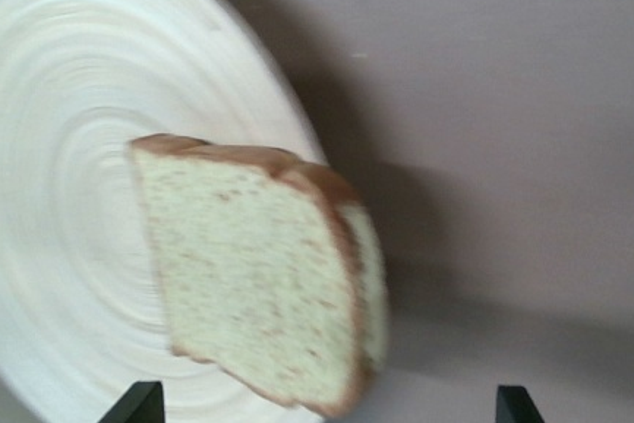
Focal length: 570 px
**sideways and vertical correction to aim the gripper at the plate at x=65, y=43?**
It needs 13.7 centimetres to the left and 11.8 centimetres up.

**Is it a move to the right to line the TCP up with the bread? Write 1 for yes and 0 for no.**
0

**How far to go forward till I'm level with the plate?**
Close to 12.5 centimetres.

